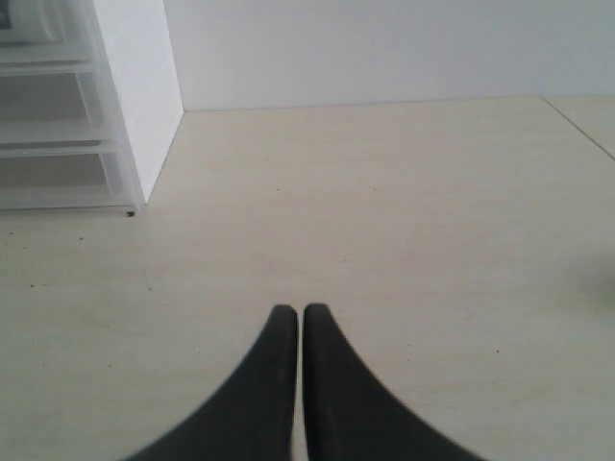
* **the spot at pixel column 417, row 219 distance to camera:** 44.7 centimeters
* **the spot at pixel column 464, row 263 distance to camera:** 39.6 centimeters
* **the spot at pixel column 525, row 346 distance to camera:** 32.6 centimeters
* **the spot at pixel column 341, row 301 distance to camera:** 36.5 centimeters
